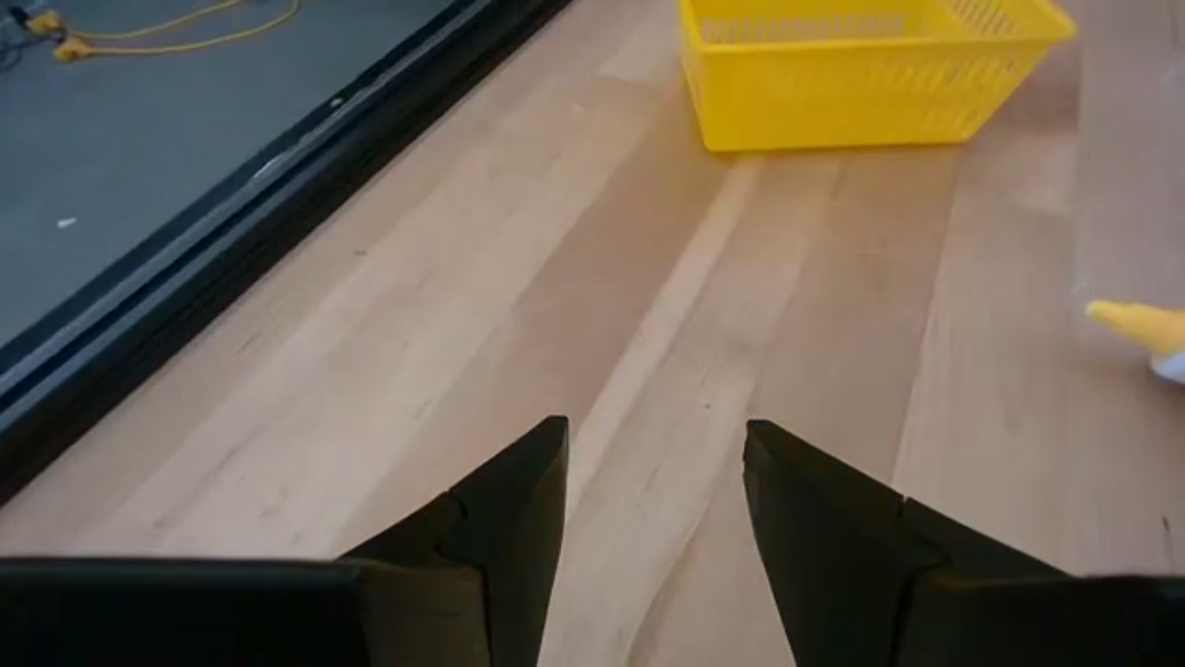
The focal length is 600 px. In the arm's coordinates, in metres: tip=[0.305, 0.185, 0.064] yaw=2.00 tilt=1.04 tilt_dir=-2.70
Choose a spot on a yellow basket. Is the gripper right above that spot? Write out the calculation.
Yellow basket: pixel (861, 75)
Spot straight below the gripper: (640, 578)
Offset right in the picture ≈ 0.096 m
Offset up in the picture ≈ 0.181 m
Picture right, in the arm's axes = (cos(yaw), sin(yaw)) = (cos(2.00), sin(2.00)) = (-0.416, 0.909)
Picture up, in the arm's axes = (-sin(yaw), cos(yaw)) = (-0.909, -0.416)
Move = offset right × picture right + offset up × picture up = 0.096 × (-0.416, 0.909) + 0.181 × (-0.909, -0.416) = (-0.204, 0.012) m
New position = tip + move = (0.305, 0.185) + (-0.204, 0.012) = (0.101, 0.197) m
Length of the move = √((-0.204)² + 0.012²) = 0.204 m
Lined up (within 0.02 m)? 0.204 ≥ 0.02, so no
